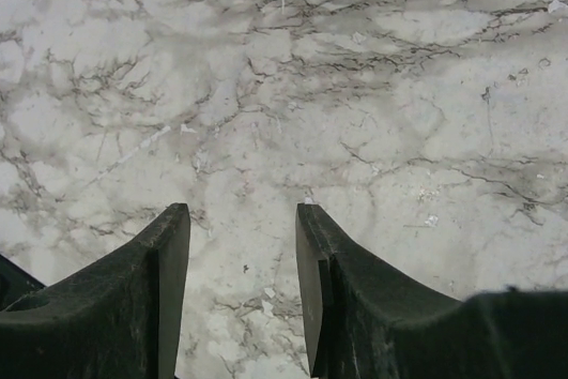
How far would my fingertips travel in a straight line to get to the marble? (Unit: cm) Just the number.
20.4
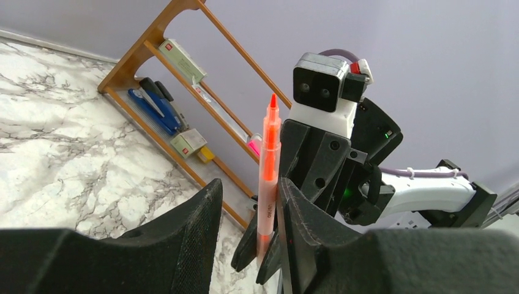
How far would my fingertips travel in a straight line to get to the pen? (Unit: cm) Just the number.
3.5
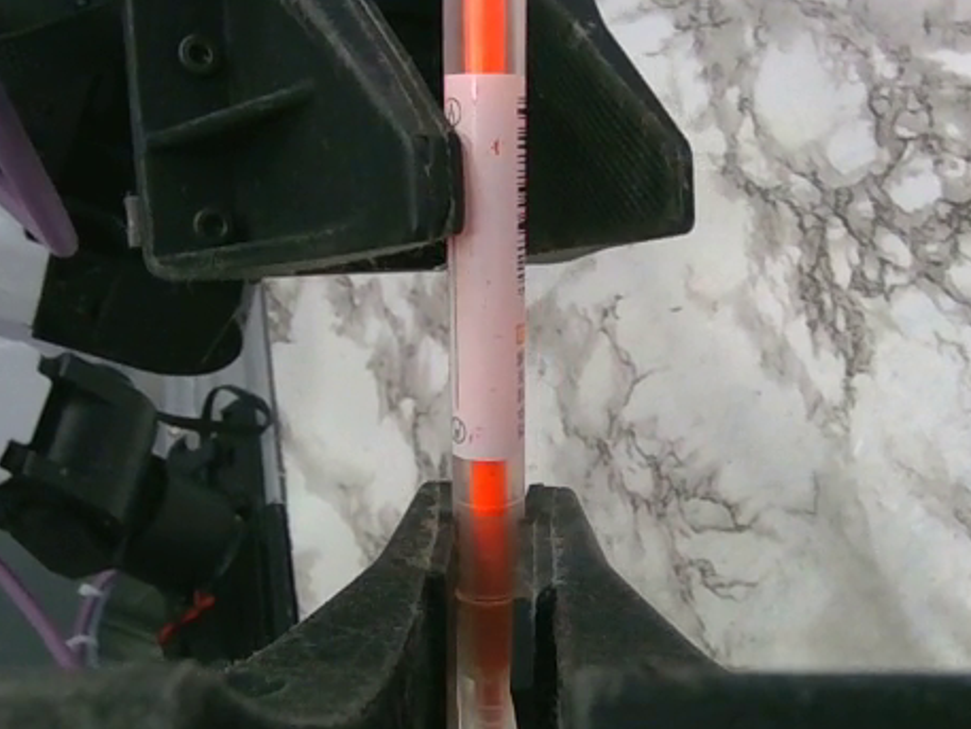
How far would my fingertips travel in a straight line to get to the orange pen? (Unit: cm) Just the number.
4.6
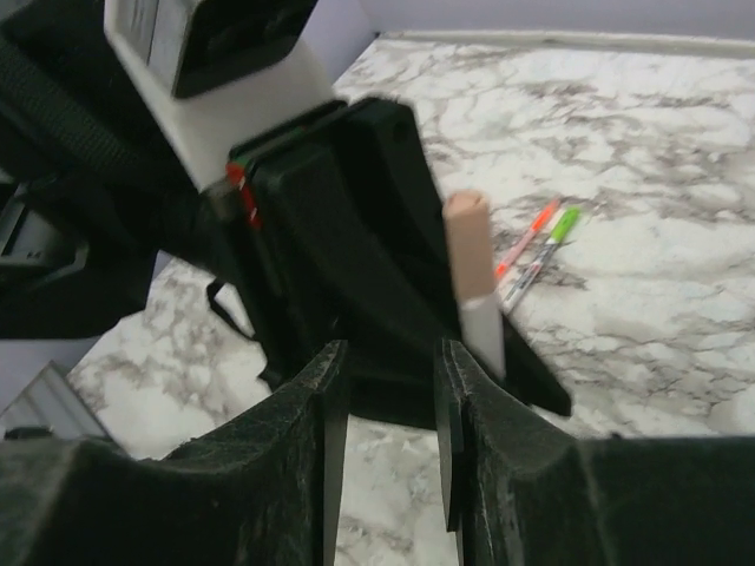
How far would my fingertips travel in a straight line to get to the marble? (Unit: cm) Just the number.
35.1
